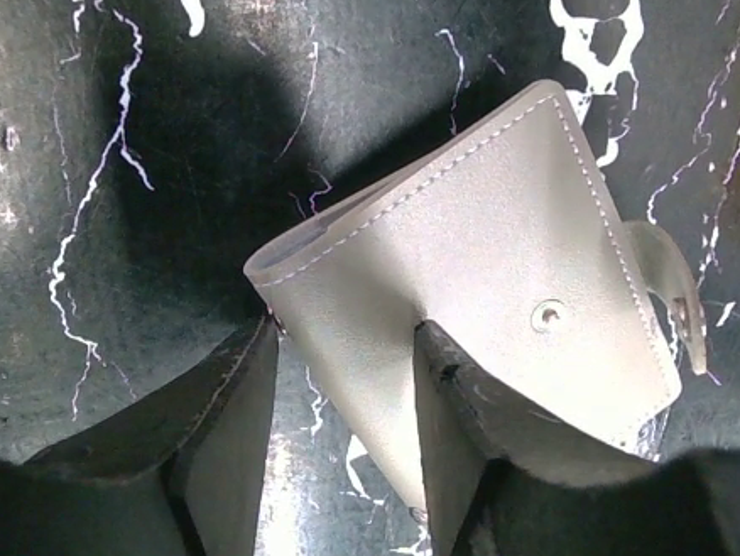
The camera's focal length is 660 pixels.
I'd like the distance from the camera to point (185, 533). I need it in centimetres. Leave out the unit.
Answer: 7.1
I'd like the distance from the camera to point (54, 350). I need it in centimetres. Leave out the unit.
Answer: 14.0
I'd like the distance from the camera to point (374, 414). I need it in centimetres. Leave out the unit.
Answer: 15.8
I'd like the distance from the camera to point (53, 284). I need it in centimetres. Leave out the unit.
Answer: 13.4
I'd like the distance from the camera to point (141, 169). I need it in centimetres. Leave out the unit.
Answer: 13.0
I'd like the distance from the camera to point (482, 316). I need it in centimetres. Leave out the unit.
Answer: 15.5
